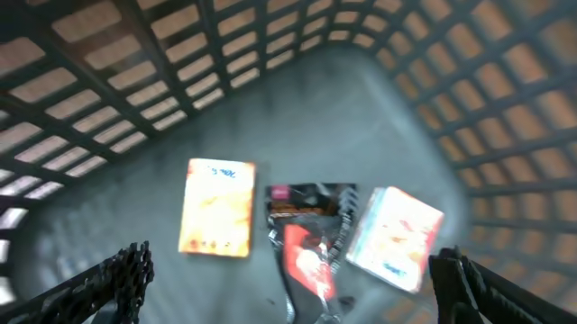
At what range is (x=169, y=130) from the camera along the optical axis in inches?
9.95

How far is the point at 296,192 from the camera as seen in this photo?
0.264m

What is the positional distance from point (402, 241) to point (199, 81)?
0.207 m

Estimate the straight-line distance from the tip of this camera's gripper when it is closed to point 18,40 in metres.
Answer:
0.141

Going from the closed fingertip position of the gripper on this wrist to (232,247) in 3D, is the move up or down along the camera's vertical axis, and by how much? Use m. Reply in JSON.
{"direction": "down", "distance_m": 0.031}

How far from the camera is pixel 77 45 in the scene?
137mm

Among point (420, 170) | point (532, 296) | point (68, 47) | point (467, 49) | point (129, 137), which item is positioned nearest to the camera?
point (532, 296)

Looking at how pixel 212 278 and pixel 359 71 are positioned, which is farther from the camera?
pixel 359 71

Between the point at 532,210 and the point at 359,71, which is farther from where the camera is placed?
the point at 359,71

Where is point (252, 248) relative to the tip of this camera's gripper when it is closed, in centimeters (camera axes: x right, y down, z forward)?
(-3.1, 4.1, 16.0)

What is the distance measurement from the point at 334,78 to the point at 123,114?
0.188 meters

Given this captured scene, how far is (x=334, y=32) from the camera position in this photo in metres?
0.270

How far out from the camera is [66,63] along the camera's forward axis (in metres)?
0.141

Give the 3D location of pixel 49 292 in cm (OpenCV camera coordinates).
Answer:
(-5.4, 2.9, 6.5)

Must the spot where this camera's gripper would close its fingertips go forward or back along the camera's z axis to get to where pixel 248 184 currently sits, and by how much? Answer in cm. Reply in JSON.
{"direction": "forward", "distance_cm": 13.6}

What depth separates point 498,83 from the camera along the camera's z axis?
0.196 metres

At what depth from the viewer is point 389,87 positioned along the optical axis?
28.5cm

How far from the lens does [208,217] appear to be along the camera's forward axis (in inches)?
8.98

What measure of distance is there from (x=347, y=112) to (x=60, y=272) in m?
0.283

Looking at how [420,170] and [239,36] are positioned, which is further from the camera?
[420,170]

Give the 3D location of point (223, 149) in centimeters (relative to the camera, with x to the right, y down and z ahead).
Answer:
(-6.0, -1.2, 26.7)

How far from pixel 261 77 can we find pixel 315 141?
78mm

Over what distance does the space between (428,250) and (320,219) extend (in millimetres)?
95

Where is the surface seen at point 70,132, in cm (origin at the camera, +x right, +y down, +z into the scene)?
(-13.9, -1.9, 18.5)

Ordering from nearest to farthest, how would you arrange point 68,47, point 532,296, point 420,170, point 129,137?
1. point 532,296
2. point 68,47
3. point 129,137
4. point 420,170

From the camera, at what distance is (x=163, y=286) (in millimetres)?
242

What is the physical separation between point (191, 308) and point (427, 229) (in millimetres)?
210
